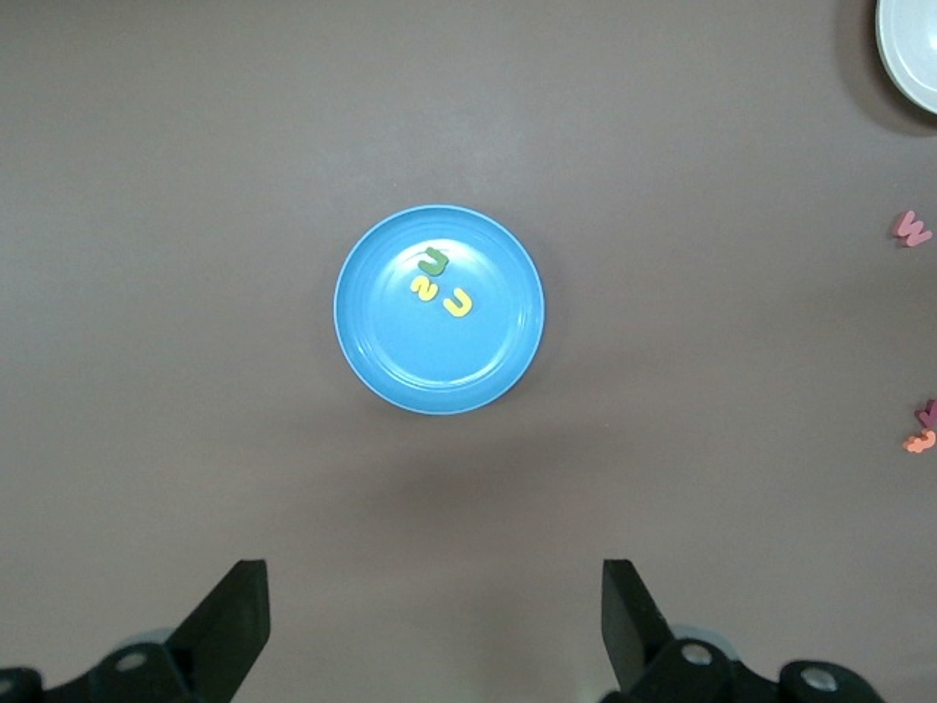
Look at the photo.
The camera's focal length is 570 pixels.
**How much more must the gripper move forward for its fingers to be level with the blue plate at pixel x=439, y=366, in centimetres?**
39.8 cm

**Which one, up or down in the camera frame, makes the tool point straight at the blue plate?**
Up

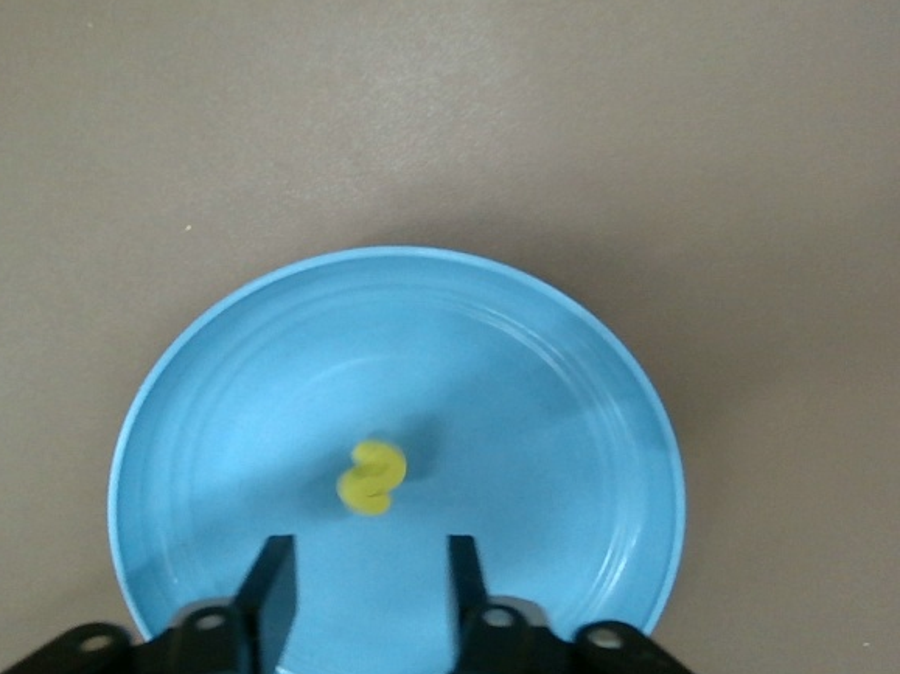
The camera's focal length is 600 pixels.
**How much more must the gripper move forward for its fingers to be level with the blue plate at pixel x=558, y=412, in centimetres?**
5.4 cm

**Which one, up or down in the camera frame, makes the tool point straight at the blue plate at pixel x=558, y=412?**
Up

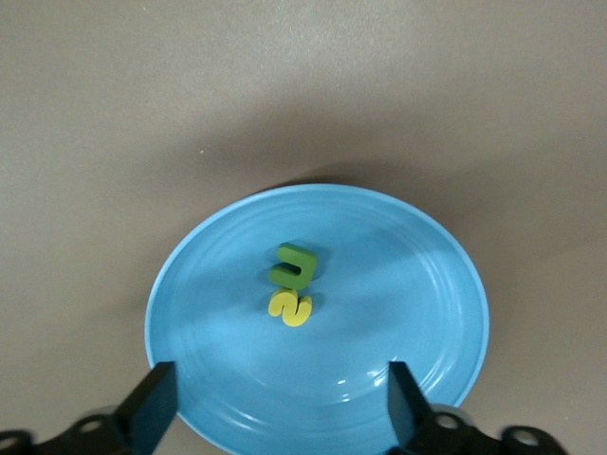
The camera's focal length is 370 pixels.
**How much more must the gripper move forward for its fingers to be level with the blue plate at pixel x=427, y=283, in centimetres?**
5.4 cm

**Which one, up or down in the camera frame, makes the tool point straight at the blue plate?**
Up

